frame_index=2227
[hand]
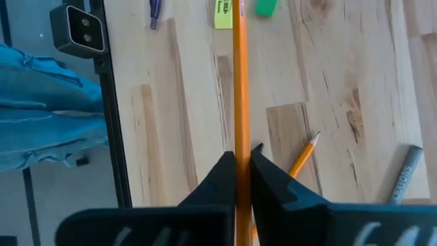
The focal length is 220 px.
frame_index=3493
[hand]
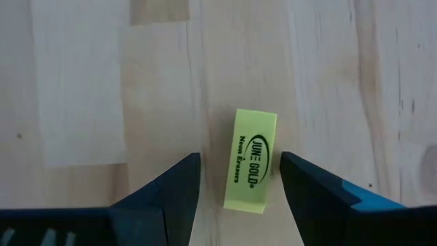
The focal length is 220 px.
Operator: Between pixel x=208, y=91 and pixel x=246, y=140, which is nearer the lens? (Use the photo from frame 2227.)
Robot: pixel x=246, y=140
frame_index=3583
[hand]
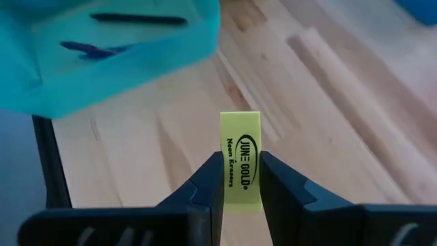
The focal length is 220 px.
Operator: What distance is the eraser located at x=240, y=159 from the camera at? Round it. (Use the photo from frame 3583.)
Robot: approximately 10 centimetres
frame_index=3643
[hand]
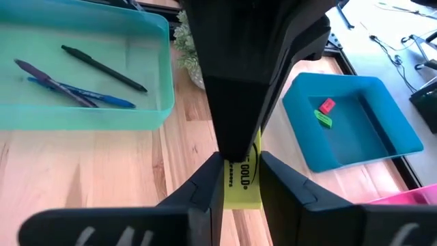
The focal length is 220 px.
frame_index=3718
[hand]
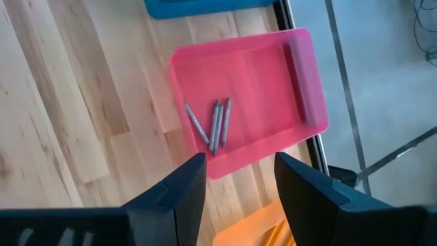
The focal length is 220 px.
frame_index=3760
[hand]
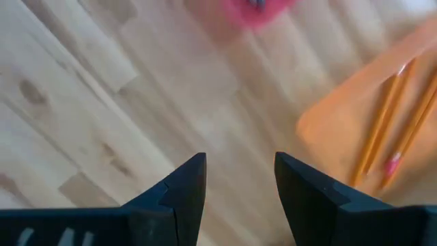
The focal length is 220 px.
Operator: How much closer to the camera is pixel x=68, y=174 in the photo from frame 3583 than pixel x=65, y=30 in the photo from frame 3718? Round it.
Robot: 4 centimetres
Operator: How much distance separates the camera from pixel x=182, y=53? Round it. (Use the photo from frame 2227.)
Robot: approximately 25 centimetres
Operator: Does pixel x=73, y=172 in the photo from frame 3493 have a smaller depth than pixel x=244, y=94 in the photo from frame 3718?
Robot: yes
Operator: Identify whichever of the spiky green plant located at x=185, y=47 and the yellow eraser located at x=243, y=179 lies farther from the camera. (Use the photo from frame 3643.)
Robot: the spiky green plant
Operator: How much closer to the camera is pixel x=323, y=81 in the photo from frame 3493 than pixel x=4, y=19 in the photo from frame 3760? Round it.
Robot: 12 centimetres
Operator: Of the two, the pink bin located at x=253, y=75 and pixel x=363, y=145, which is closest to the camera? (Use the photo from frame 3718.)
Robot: the pink bin located at x=253, y=75
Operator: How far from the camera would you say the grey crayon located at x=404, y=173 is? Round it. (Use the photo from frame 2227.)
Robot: approximately 20 centimetres
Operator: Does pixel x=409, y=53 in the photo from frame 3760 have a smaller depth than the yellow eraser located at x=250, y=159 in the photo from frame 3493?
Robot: no
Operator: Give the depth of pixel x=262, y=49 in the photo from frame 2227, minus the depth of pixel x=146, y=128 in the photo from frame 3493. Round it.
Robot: 12 centimetres
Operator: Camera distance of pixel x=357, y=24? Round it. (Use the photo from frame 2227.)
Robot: approximately 20 centimetres
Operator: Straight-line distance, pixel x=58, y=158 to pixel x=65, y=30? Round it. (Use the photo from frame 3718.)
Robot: approximately 17 centimetres
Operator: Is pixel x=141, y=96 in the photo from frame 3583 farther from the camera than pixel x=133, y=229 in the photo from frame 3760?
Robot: yes
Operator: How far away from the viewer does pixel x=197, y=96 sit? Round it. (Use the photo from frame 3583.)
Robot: approximately 27 centimetres
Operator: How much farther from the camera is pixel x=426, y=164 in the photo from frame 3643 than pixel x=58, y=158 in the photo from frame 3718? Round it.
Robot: 171 centimetres
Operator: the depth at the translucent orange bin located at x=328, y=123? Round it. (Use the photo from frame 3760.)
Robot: approximately 29 centimetres
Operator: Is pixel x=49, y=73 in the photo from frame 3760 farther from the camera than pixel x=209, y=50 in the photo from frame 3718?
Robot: no
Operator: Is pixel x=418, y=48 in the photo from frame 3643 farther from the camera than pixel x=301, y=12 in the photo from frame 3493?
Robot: yes
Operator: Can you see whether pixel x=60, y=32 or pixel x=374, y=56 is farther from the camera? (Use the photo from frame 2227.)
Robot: pixel x=60, y=32
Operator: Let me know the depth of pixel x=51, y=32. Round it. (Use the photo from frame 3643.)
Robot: approximately 35 centimetres
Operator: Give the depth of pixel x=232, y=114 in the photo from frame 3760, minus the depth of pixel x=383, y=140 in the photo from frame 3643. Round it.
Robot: -23 centimetres
